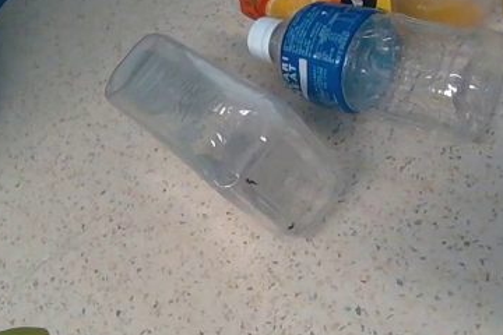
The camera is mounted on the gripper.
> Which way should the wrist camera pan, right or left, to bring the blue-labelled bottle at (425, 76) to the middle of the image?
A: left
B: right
B
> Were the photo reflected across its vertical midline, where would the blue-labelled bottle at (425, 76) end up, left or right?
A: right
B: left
B
